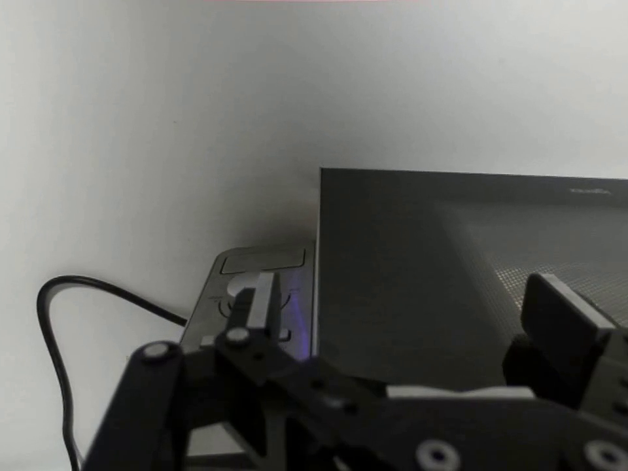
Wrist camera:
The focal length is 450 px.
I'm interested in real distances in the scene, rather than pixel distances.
**Question:** How much distance lies between point [591, 163] and point [137, 106], point to point? Tell me briefly.
**Answer:** About 13 inches.

**Question:** Please tell me the depth of point [224, 275] as seen from the camera. Tell me briefly.
**Answer:** Roughly 12 inches from the viewpoint.

**Question:** Using depth, how far is point [224, 275] from point [352, 118]? Tell me briefly.
**Answer:** roughly 6 inches

**Question:** How far is point [184, 84] from me, looking through this camera? Tell me briefly.
**Answer:** Approximately 12 inches.

